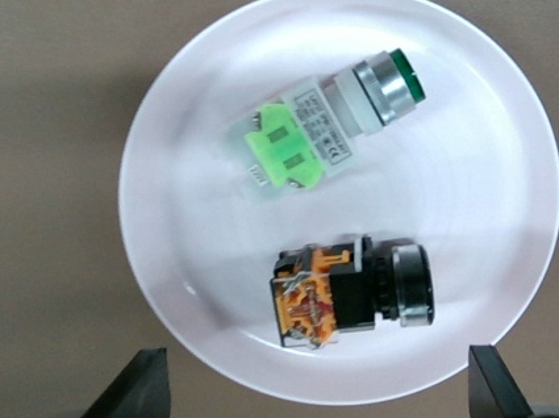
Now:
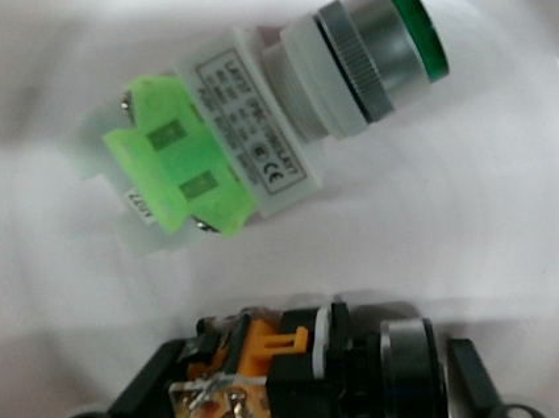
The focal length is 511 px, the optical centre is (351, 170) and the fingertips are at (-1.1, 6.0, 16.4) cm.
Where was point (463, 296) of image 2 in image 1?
[443, 233]
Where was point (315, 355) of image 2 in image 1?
[356, 261]
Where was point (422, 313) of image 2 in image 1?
[418, 242]
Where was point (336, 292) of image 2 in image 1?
[364, 232]
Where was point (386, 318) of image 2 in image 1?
[395, 245]
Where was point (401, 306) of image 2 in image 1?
[404, 240]
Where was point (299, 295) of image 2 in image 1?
[342, 235]
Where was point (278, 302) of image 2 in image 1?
[328, 240]
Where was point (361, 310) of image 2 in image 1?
[379, 244]
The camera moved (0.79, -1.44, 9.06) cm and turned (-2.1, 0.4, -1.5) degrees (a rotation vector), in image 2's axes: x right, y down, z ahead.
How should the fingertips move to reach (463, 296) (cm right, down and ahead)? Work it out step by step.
Same point in image 1: (443, 233)
Lens distortion: small
Corrected for the turn = (443, 233) rotated by (2.1, -0.4, 1.5) degrees = (438, 216)
Shift in y = 216 − 296 = -80 px
Pixels from centre = 216 − 170 = 46 px
Depth = (focal length × move down − pixels from centre × move ahead) / shift = (511 × (-1.44) − 46 × 9.06) / (-80) = (-735.84 − 416.76) / (-80) = -1152.6 / (-80) = 14.4 cm
Right of the camera = (x − centre x) × depth / focal length = (463 − 351) × 14.4 / 511 = 3.2 cm
Down from the camera = (y − centre y) × depth / focal length = (296 − 170) × 14.4 / 511 = 3.6 cm
Offset = (right, down, depth) − fingertips = (3.2, 3.6, 14.4) − (-1.1, 6.0, 16.4) = (4.3, -2.4, -2.0) cm
Between the fingers? no
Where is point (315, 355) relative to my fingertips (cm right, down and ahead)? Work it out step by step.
Same point in image 1: (356, 261)
Lens distortion: small
Corrected for the turn = (356, 261) rotated by (2.1, -0.4, 1.5) degrees = (350, 242)
Shift in y = 242 − 355 = -113 px
Pixels from centre = 242 − 170 = 72 px
Depth = (focal length × move down − pixels from centre × move ahead) / shift = (511 × (-1.44) − 72 × 9.06) / (-113) = (-735.84 − 652.32) / (-113) = -1388.16 / (-113) = 12.3 cm
Right of the camera = (x − centre x) × depth / focal length = (315 − 351) × 12.3 / 511 = -0.9 cm
Down from the camera = (y − centre y) × depth / focal length = (355 − 170) × 12.3 / 511 = 4.5 cm
Offset = (right, down, depth) − fingertips = (-0.9, 4.5, 12.3) − (-1.1, 6.0, 16.4) = (0.2, -1.5, -4.1) cm
Between the fingers? no
